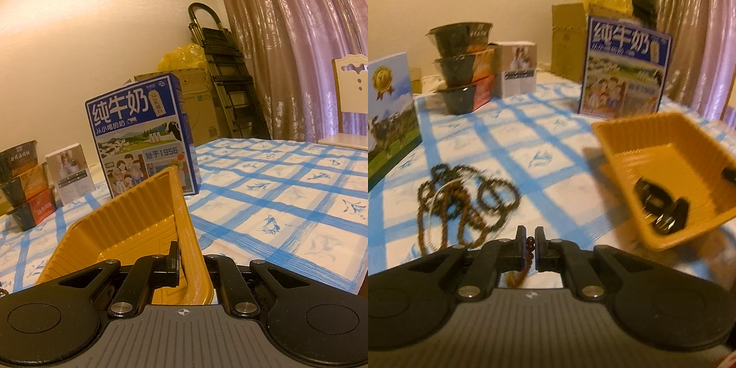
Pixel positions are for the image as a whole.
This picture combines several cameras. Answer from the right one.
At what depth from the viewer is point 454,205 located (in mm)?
255

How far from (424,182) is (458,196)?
8.8 cm

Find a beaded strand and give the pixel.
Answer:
(530, 256)

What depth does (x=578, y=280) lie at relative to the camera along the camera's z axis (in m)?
0.067

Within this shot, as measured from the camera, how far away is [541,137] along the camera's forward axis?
0.428 meters

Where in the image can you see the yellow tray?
(676, 158)

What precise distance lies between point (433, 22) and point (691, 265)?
1.305m

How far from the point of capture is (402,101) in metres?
0.289

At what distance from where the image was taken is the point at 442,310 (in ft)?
0.151

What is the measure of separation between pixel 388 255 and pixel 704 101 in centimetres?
197.7

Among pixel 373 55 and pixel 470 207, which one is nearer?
pixel 470 207

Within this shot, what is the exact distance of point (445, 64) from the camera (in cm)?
41.7

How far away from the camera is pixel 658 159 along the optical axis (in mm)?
369

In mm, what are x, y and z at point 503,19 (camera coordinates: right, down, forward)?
(-249, -934, 911)

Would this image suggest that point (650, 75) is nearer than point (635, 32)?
No

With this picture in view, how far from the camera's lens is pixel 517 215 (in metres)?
0.260

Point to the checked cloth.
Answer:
(551, 158)

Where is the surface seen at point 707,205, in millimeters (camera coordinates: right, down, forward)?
(248, 35, 267)

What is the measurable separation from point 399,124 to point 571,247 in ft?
1.225

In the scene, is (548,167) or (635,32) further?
(635,32)
